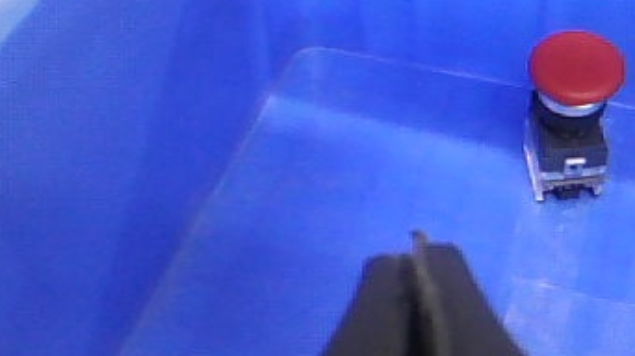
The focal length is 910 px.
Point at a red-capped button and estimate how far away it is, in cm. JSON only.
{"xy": [578, 67], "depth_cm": 35.1}
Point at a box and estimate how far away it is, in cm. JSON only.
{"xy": [95, 240], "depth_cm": 31.8}
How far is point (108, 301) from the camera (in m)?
0.335
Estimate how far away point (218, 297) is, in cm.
36.7
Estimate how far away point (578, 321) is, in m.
0.355
